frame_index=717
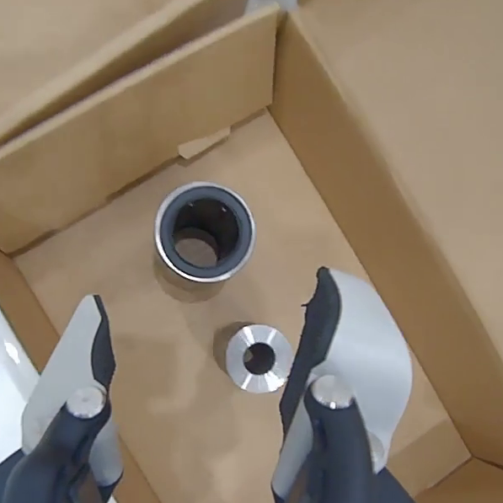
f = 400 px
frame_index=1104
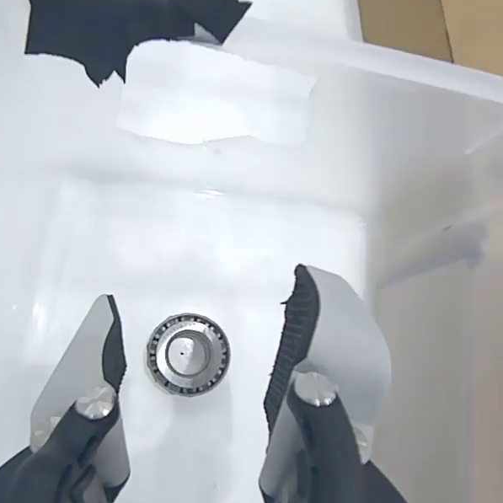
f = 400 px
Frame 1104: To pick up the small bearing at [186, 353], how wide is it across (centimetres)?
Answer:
Approximately 3.7 cm
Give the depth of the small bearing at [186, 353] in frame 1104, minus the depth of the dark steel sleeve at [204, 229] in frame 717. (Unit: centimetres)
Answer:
-5.1 cm
